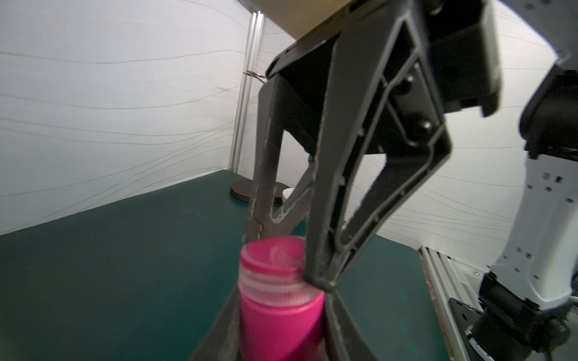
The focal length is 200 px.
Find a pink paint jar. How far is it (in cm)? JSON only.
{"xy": [282, 328], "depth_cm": 6.9}
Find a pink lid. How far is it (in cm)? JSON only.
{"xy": [271, 265], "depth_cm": 7.2}
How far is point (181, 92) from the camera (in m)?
0.55
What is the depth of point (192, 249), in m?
0.40
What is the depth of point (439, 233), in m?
0.61
